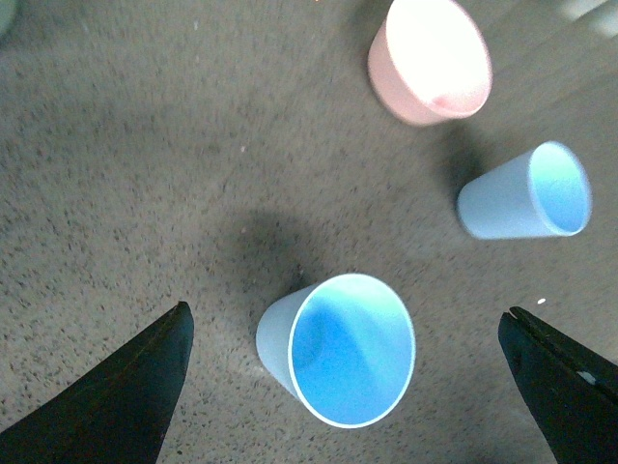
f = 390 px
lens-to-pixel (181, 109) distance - 268 mm.
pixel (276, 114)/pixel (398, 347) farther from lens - Pixel (276, 114).
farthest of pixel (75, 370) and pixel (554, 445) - Pixel (75, 370).
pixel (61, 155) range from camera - 228 mm.
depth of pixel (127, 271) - 231 mm.
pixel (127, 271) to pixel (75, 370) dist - 60 mm.
